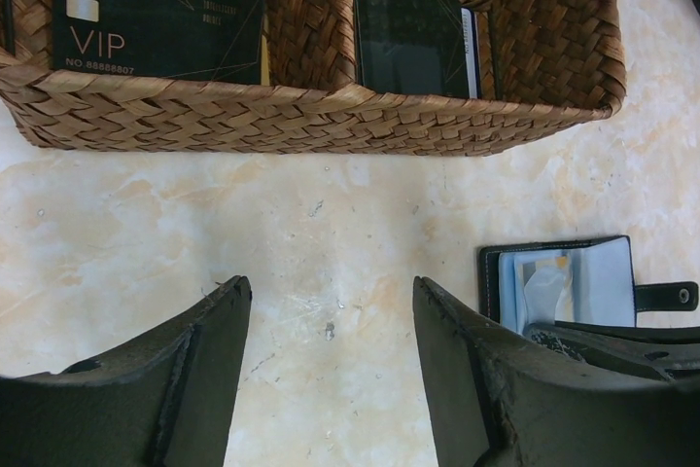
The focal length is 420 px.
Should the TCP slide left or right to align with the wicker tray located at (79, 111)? left
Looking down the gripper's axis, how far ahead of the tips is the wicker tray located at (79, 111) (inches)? 1.1
